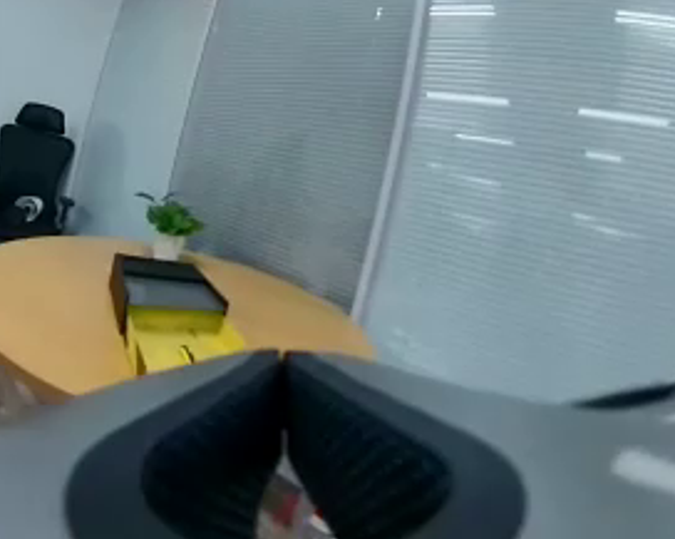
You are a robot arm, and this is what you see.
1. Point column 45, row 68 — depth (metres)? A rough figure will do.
About 1.8 m
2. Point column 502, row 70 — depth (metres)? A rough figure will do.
About 1.0 m
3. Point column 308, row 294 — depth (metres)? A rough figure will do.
About 1.3 m
